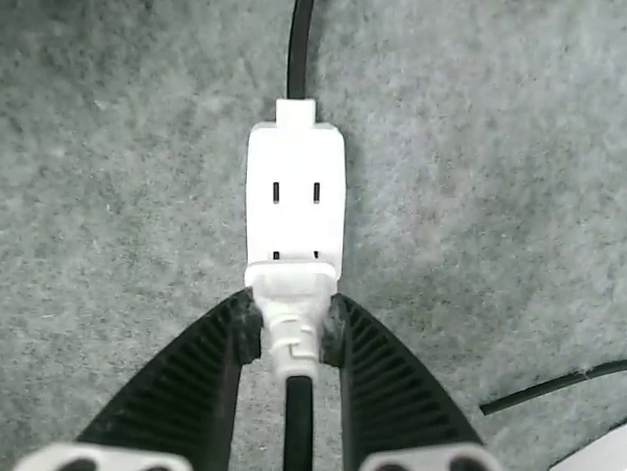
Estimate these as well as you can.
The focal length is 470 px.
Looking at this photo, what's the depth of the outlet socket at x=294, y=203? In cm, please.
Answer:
The depth is 14 centimetres.
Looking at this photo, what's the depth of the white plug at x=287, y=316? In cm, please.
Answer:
The depth is 12 centimetres.
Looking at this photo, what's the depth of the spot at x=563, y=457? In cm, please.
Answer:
The depth is 21 centimetres.
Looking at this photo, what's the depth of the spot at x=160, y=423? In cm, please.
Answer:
The depth is 8 centimetres.
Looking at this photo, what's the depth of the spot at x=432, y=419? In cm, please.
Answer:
The depth is 9 centimetres.
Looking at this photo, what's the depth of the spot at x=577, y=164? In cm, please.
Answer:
The depth is 16 centimetres.
